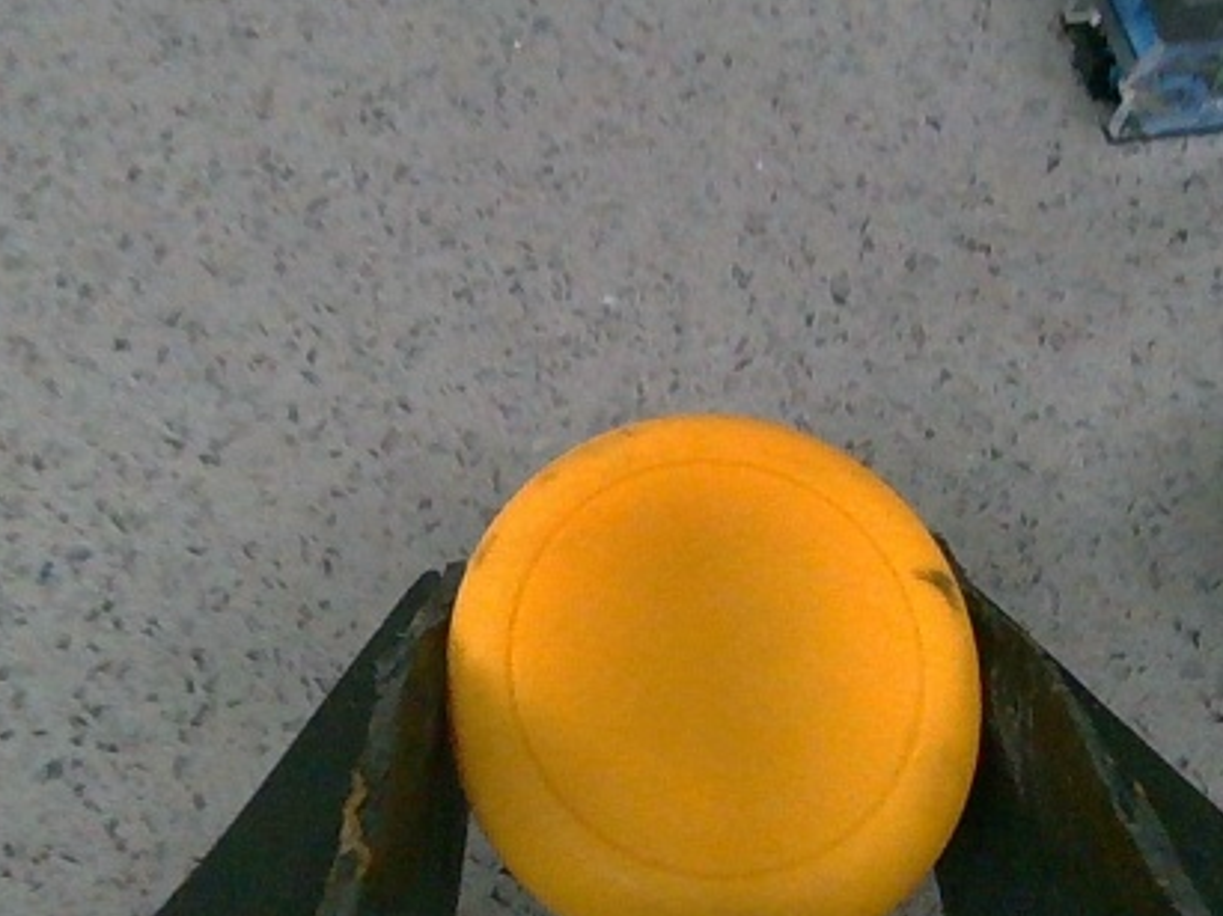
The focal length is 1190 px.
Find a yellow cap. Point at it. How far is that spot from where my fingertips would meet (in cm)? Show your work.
Where the fingertips would meet: at (665, 592), depth: about 10.2 cm
Yellow cap: at (718, 667), depth: about 8.2 cm
Ahead = object depth - fingertip depth = 8.2 - 10.2 = -2.0 cm
Right of the fingertips: about 0.2 cm
Down from the fingertips: about 0.1 cm
Straight-line distance = sqrt(ahead^2 + right^2 + down^2) = sqrt((-2.0)^2 + 0.2^2 + 0.1^2) = 2.0 cm
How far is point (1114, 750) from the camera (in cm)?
7.5
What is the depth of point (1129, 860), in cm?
6.7
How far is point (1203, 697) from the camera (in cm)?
15.4
